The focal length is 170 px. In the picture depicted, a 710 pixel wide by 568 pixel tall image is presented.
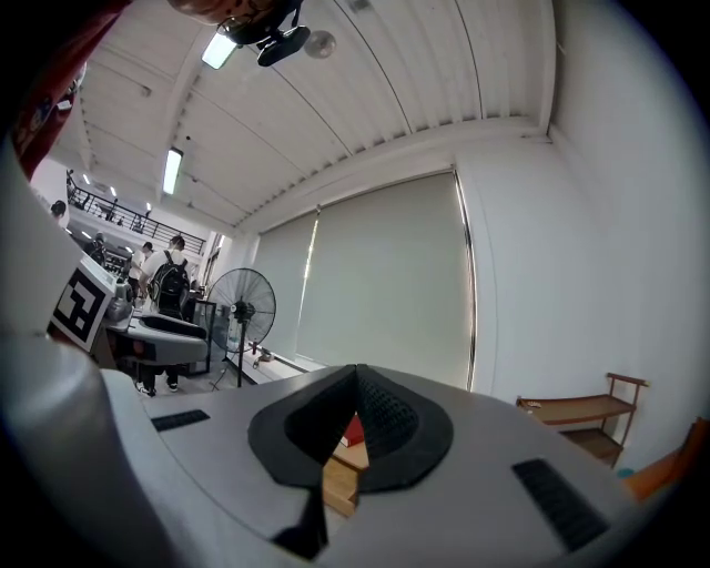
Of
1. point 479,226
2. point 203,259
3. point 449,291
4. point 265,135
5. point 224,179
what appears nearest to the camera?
point 479,226

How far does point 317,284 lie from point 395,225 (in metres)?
1.069

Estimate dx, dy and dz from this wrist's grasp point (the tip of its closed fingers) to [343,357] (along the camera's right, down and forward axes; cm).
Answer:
(-12.7, 67.1, 140.6)

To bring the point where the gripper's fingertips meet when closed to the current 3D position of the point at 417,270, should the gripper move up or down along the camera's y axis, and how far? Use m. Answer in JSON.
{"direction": "up", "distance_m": 0.148}

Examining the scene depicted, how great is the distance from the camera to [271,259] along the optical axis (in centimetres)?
268.7

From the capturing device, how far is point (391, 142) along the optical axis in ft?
4.805

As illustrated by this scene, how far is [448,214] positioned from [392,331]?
1109 mm

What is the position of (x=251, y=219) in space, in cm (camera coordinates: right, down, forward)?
(-218.6, -129.1, 301.1)

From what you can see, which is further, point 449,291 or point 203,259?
point 203,259

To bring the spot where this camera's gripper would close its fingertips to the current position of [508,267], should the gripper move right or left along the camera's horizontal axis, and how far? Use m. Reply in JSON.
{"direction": "right", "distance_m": 0.939}

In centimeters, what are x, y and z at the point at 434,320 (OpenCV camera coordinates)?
(57.7, 28.9, 118.1)

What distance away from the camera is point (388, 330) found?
135.1 centimetres

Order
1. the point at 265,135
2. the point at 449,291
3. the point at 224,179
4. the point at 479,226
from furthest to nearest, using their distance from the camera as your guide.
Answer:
the point at 224,179 > the point at 265,135 > the point at 449,291 > the point at 479,226

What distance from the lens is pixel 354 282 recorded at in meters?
1.650

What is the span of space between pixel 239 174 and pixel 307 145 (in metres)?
1.264

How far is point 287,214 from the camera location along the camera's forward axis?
8.348ft

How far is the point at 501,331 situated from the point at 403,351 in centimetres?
71.7

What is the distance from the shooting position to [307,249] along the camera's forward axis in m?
2.178

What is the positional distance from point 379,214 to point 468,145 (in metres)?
1.099

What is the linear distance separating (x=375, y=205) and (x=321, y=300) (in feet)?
3.941

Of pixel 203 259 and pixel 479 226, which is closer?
pixel 479 226

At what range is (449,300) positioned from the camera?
1.155 meters

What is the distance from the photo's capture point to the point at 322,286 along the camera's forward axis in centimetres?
186.6

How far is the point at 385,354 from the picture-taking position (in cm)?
131.4

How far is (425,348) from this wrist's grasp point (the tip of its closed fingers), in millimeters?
1258

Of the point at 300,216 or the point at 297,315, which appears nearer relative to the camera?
the point at 297,315

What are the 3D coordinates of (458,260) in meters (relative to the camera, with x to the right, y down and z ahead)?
(0.783, -0.167, 1.180)
